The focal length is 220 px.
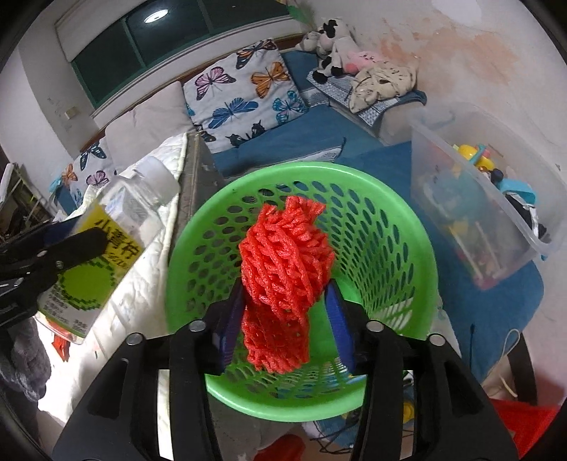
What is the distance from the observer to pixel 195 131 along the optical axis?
1002 millimetres

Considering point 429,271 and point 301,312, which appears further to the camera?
point 429,271

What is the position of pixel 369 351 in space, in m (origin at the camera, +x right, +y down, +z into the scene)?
(0.031, 0.044, 0.066)

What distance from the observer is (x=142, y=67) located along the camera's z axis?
1.234 metres

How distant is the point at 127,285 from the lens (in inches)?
8.96

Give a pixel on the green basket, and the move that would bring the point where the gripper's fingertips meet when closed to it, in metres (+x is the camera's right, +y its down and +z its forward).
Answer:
(425, 248), offset (0.126, -0.019, 0.039)

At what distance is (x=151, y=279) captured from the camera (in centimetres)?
22.4

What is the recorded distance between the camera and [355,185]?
0.776 ft

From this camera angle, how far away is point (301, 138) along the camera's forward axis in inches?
35.44

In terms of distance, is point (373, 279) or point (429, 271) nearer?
point (429, 271)

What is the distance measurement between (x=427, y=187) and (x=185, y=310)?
0.551 metres

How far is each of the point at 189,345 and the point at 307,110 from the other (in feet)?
4.043

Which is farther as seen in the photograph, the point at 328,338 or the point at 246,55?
the point at 246,55

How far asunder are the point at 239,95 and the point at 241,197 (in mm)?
912

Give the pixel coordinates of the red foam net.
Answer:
(283,248)

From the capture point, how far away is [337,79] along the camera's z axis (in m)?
0.858

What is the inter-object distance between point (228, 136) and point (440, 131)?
3.048 feet

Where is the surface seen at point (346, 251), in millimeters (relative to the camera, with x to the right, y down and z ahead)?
(99, 37, 342)

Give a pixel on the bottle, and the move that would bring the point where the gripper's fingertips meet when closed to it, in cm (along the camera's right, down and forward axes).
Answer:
(106, 248), offset (-11.4, -2.4, -2.5)

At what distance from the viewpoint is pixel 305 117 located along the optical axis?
3.343 feet
